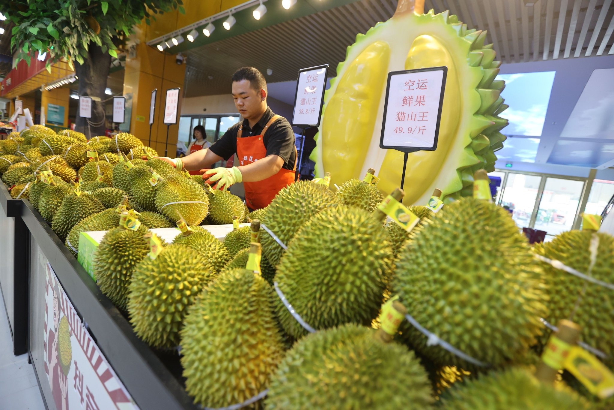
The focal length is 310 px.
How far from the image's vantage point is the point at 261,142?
2.53 m

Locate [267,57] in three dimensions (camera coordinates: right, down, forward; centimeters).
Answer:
(-87, -327, 679)

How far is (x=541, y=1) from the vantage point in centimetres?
342

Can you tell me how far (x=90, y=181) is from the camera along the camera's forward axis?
211 cm

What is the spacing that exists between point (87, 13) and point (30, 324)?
3.95 metres

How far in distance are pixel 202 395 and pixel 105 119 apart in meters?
5.83

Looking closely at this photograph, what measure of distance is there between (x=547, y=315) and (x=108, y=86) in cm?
1556

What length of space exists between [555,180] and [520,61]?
8.79 metres

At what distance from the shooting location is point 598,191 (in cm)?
1011

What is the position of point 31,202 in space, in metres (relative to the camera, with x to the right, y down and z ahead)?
(-1.83, -0.01, 2.04)

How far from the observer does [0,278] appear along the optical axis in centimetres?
276

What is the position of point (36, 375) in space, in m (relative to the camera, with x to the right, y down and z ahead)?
(-1.71, 1.08, 1.94)

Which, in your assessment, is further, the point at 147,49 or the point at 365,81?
the point at 147,49

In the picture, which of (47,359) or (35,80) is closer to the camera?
(47,359)

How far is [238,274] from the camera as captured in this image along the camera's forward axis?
0.71 m

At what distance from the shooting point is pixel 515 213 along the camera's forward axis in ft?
36.4

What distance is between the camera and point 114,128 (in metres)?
9.79

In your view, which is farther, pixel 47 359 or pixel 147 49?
pixel 147 49

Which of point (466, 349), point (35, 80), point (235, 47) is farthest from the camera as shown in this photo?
point (35, 80)

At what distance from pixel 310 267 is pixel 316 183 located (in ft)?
1.19

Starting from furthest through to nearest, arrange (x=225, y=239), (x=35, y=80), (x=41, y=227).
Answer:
(x=35, y=80) → (x=41, y=227) → (x=225, y=239)

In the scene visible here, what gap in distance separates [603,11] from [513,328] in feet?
15.6

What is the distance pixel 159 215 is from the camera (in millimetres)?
1603
